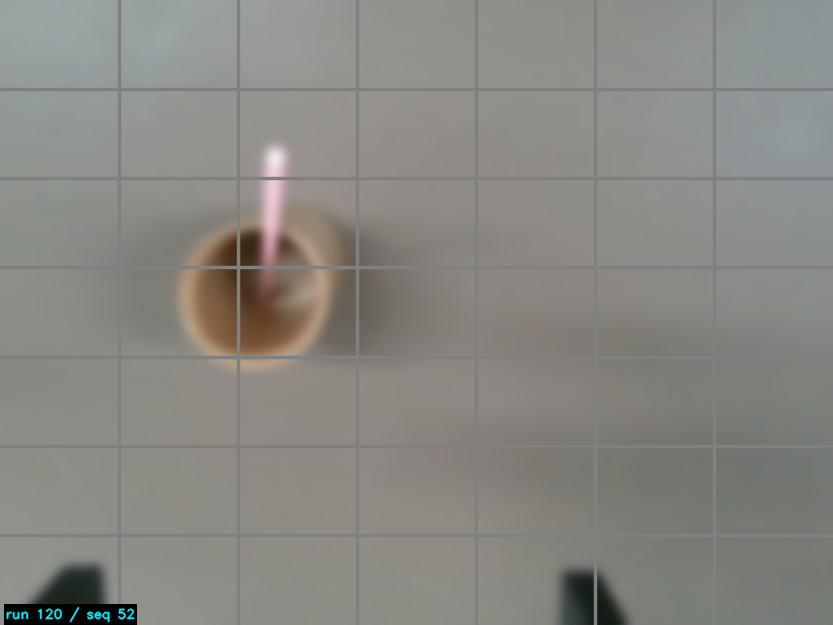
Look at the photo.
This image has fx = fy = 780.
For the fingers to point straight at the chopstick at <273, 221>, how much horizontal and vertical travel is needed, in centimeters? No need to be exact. 5 centimetres left, 8 centimetres up
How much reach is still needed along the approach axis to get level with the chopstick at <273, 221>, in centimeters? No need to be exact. 27 centimetres
